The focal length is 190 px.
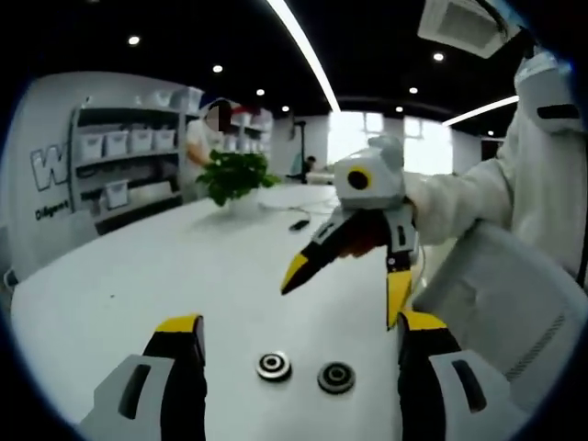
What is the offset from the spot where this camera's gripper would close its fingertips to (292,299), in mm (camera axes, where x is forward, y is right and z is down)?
(222, -13, 75)

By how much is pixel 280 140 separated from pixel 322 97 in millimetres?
1567

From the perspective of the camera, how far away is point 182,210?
3.273 feet

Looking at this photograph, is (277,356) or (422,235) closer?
(277,356)

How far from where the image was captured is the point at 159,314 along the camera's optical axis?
25.8cm

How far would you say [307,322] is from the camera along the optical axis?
0.280 meters

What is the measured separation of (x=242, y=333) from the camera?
254 mm

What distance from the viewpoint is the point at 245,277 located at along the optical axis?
40.3cm

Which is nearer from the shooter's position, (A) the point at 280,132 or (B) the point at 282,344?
(B) the point at 282,344

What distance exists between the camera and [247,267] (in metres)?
0.439

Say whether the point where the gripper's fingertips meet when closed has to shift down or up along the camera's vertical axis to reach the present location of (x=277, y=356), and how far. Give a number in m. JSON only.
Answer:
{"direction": "down", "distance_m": 0.101}

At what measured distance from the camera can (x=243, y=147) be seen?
3.453 metres

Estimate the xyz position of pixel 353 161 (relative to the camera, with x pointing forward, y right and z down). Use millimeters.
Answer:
(188, 57, -66)

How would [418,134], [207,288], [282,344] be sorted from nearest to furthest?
[282,344]
[207,288]
[418,134]

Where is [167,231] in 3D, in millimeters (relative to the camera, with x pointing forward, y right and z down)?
(660, -525, 26)

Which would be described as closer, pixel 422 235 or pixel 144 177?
pixel 422 235

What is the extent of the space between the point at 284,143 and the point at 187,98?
10.068 ft

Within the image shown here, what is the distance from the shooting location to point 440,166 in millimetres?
3918

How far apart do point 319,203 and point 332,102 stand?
394.5cm

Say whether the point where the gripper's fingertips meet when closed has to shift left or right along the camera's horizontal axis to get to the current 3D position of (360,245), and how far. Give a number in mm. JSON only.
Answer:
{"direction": "right", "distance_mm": 76}

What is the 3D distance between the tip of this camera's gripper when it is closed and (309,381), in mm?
144

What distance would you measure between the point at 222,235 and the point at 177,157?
2406 millimetres

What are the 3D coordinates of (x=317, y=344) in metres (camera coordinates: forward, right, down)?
(0.238, 0.027, 0.167)

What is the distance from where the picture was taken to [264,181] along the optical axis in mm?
793

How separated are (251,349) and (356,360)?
143 millimetres

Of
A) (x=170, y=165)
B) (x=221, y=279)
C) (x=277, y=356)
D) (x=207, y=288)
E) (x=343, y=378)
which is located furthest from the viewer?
(x=170, y=165)

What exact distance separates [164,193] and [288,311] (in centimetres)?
256.9
